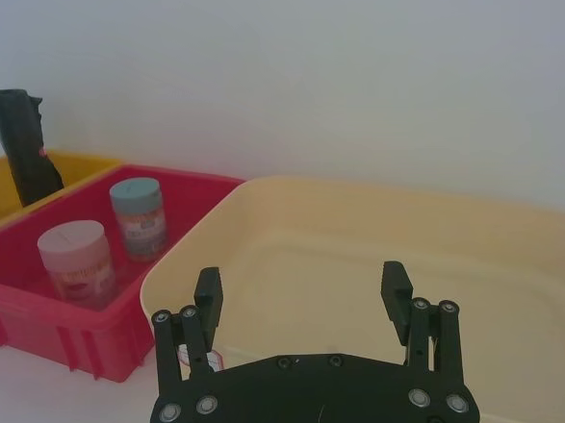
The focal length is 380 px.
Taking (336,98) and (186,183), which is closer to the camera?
(336,98)

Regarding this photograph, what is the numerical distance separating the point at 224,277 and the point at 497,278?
27.3cm

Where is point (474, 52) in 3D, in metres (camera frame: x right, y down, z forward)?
(0.176, -0.146, 0.339)

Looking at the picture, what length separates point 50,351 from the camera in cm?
28.8

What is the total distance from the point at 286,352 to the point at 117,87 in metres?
0.388

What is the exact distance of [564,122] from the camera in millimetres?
343

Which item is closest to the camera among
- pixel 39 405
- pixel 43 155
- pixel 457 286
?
pixel 39 405

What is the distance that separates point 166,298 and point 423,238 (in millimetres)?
262

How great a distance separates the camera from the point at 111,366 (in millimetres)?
268

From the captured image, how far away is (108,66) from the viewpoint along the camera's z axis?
471 mm

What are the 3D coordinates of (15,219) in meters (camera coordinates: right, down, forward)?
(-0.250, 0.008, 0.354)

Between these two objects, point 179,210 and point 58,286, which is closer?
point 58,286

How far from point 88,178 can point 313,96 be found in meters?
0.276

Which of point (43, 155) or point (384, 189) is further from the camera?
point (43, 155)

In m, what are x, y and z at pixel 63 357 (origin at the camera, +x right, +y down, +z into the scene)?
(-0.165, 0.110, 0.286)

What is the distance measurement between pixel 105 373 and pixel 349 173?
305mm

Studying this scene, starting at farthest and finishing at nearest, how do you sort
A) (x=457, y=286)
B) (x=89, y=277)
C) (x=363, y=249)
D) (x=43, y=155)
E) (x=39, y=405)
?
(x=43, y=155), (x=363, y=249), (x=457, y=286), (x=89, y=277), (x=39, y=405)

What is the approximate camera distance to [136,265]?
402 mm

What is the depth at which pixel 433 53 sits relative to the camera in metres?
0.350

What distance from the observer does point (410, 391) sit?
0.105 m

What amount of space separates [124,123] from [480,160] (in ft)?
1.429

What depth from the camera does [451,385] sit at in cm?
10.6

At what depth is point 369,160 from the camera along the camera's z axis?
0.419m
